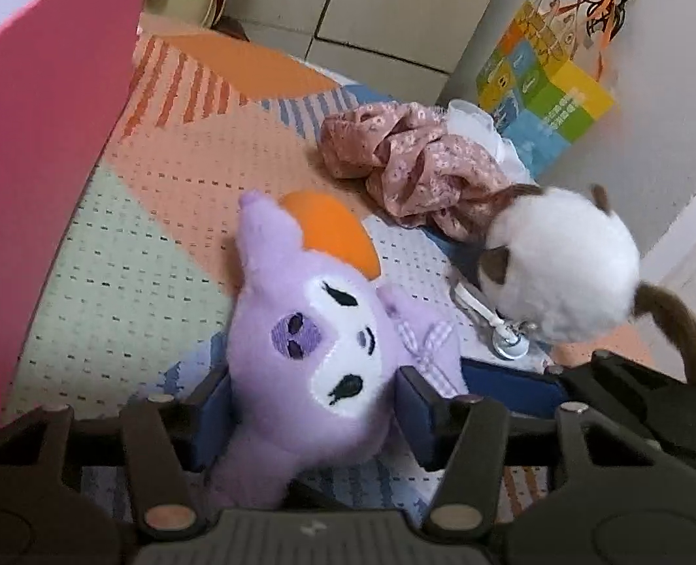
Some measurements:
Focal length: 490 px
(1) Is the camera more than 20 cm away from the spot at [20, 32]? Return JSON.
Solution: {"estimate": false}
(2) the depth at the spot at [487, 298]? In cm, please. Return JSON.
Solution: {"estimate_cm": 23.4}
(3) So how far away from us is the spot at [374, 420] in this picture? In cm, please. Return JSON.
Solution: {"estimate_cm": 14.5}
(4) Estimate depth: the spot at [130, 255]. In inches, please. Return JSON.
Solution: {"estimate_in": 7.3}
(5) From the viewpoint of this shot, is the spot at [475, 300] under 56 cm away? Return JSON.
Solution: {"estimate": true}
